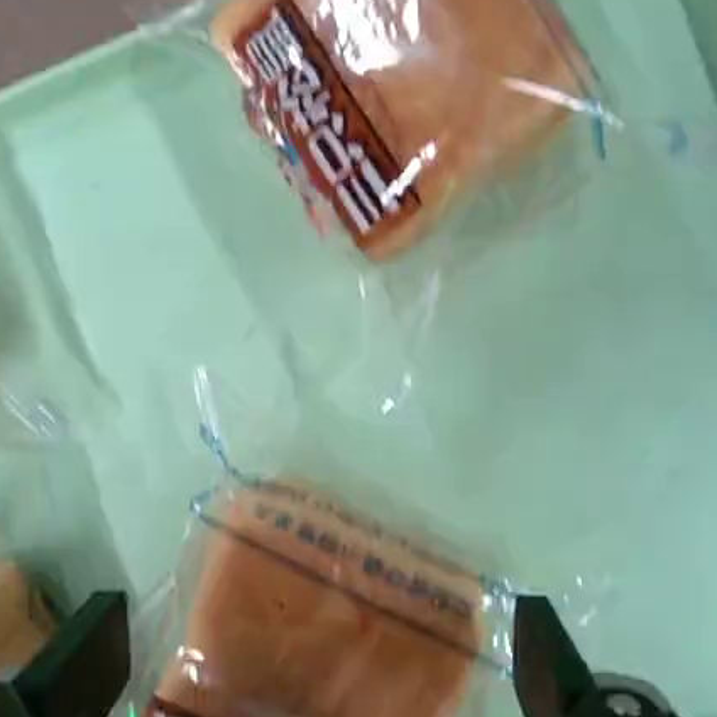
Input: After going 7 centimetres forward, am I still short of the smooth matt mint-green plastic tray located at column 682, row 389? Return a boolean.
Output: False
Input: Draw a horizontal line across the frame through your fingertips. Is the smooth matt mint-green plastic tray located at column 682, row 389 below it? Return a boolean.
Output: False
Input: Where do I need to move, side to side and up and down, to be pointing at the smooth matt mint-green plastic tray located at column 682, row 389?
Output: 10.3 centimetres to the right and 4.6 centimetres up
